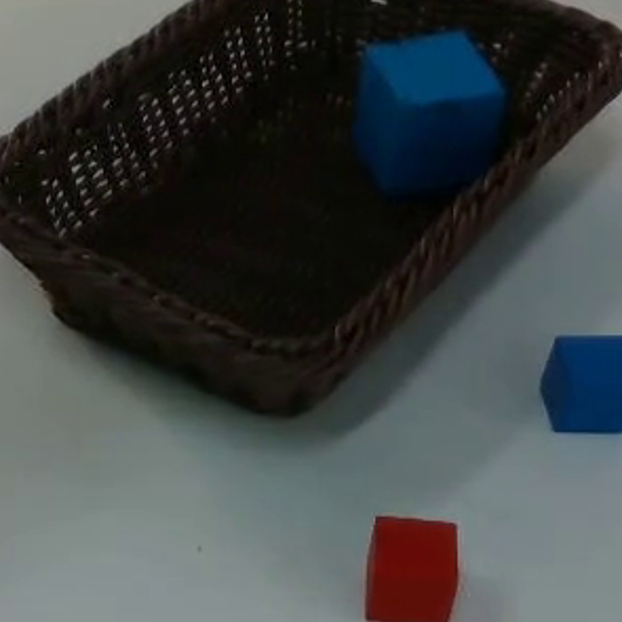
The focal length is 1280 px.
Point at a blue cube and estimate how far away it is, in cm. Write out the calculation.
Position in the image: (429, 106)
Endpoints: (430, 34), (430, 195)
Size in the image = 195 − 34 = 161 px
Real size ≈ 7.3 cm
Depth = focal length × real size ÷ size in the image = 1280 × 7.3 ÷ 161 = 58.0 cm
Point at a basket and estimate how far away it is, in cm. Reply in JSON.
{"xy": [171, 317], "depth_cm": 48.4}
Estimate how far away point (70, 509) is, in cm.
50.9
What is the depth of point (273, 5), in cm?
65.7
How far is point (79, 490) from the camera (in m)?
0.515
